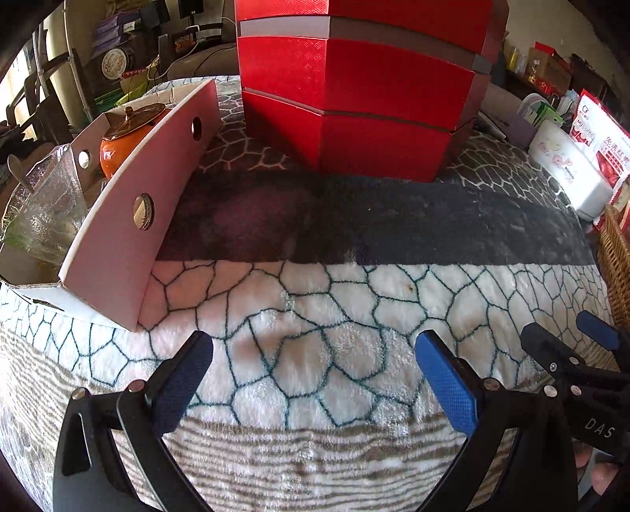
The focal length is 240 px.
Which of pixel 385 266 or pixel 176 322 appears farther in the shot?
pixel 385 266

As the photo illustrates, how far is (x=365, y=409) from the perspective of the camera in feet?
0.340

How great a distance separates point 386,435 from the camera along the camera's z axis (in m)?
0.096

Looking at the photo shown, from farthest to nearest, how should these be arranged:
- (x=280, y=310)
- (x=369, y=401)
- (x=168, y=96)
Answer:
(x=168, y=96)
(x=280, y=310)
(x=369, y=401)

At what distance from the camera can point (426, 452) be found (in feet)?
0.290

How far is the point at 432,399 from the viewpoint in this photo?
0.345 ft

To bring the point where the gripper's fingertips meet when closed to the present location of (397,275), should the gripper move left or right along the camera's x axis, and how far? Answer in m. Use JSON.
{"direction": "right", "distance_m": 0.052}

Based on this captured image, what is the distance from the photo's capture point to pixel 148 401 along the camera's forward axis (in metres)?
0.055

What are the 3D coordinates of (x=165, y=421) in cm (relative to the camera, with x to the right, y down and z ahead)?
(-5.0, 5.2, 5.7)

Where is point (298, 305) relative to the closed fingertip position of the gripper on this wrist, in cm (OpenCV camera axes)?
(-0.8, -1.2, 0.3)

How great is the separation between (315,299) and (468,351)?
0.099 m

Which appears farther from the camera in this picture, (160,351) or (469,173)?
(469,173)

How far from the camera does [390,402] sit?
105mm

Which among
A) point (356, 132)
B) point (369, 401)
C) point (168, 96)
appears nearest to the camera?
point (369, 401)

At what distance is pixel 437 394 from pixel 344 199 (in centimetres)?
14.5

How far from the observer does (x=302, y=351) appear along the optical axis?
0.392 ft

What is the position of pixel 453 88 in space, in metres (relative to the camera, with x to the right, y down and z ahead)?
(0.100, -0.126, 0.119)

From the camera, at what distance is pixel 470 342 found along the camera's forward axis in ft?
0.400

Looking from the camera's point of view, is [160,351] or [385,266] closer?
[160,351]

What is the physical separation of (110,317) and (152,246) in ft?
0.200

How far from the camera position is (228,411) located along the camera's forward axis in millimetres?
100

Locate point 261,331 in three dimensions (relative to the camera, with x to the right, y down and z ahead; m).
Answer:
(-0.028, 0.036, 0.124)

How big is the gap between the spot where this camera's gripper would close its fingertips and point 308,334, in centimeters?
0.7

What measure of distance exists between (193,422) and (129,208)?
0.408 feet

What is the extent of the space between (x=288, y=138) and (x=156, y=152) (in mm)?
111

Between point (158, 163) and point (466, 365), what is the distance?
0.687 feet

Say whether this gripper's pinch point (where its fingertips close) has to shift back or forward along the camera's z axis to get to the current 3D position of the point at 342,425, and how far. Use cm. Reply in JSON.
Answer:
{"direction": "back", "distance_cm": 3.1}
